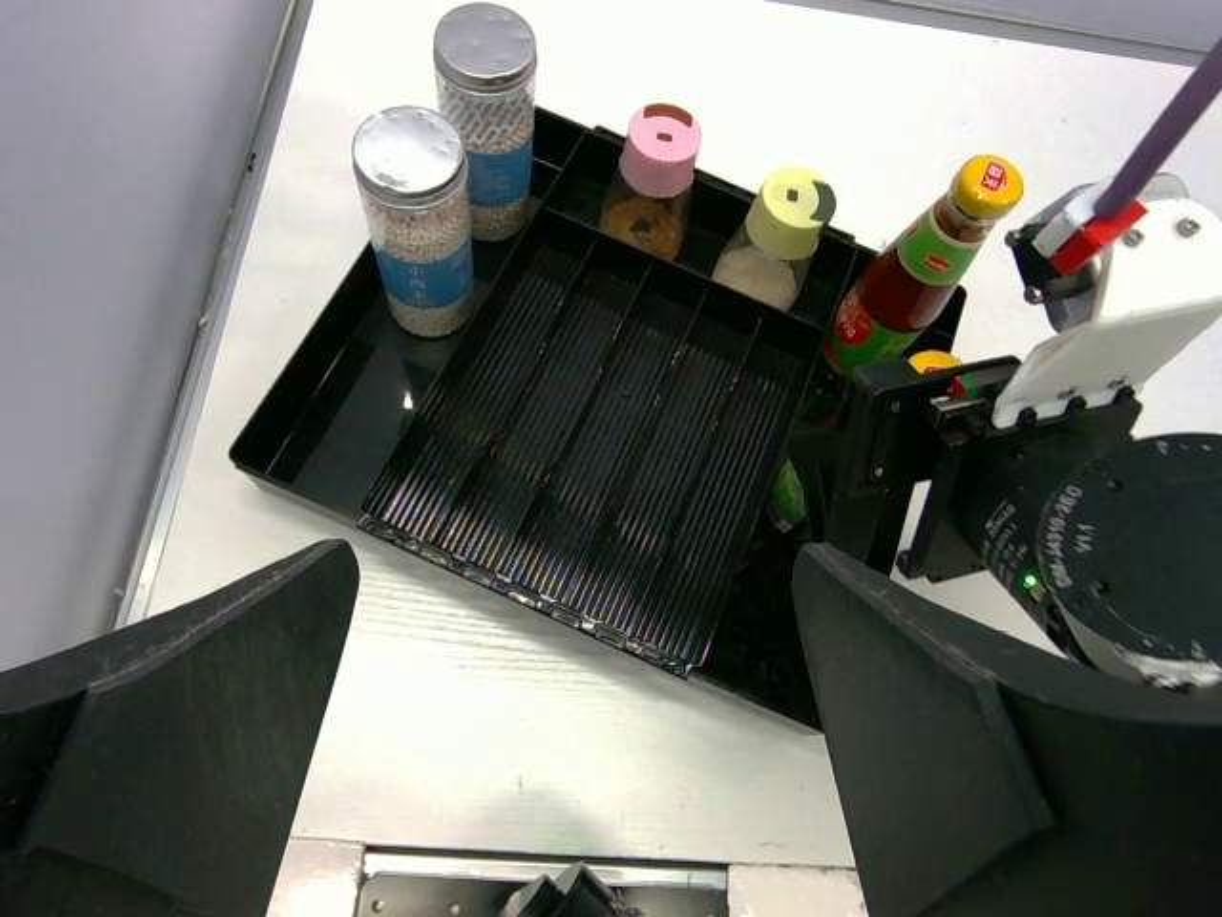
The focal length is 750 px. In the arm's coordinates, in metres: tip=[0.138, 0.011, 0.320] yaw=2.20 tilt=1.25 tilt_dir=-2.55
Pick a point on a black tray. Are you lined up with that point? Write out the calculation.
Black tray: at (575, 480)
Spot straight below the gripper: (538, 688)
Gap right in the image ~ 0.019 m
Gap up in the image ~ 0.127 m
Image right, in the arm's axes = (cos(yaw), sin(yaw)) = (cos(2.20), sin(2.20)) = (-0.589, 0.808)
Image up, in the arm's axes = (-sin(yaw), cos(yaw)) = (-0.808, -0.589)
Move = gap right * image right + gap up * image up = 0.019 * (-0.589, 0.808) + 0.127 * (-0.808, -0.589) = (-0.114, -0.059) m
New position = tip + move = (0.138, 0.011) + (-0.114, -0.059) = (0.024, -0.048) m
Length of the move = sqrt((-0.114)**2 + (-0.059)**2) = 0.128 m
Lined up (within 0.02 m)? 0.128 >= 0.02, so no
